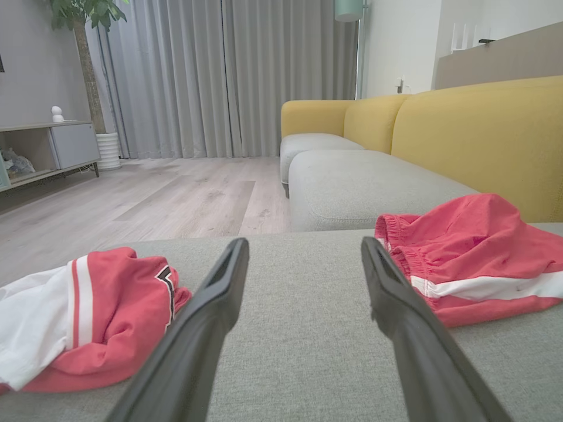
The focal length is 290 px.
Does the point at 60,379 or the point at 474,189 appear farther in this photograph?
the point at 474,189

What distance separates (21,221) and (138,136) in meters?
2.267

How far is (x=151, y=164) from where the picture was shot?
337.5 cm

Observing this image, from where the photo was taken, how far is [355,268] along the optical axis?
35.3 cm

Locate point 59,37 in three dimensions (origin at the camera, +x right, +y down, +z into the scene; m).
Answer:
(-2.053, -1.614, 2.772)

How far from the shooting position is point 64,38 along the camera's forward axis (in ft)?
9.266

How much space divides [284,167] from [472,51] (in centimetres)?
123.0

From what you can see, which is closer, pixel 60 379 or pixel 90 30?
pixel 60 379

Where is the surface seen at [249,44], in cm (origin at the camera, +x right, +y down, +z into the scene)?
(-36.0, -193.8, 343.2)

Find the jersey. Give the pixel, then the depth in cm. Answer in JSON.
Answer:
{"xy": [104, 311], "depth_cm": 24.5}

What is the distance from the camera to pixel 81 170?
9.816 ft

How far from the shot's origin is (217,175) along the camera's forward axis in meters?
2.721

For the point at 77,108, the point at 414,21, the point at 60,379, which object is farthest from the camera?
the point at 77,108

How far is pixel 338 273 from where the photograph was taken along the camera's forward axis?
0.345 meters

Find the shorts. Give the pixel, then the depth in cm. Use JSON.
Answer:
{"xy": [485, 252], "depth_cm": 29.2}

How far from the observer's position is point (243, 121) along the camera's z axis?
3683mm

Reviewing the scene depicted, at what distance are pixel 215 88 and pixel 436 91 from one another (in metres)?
2.881

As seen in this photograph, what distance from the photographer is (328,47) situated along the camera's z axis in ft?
11.302

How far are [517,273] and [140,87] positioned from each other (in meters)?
4.097
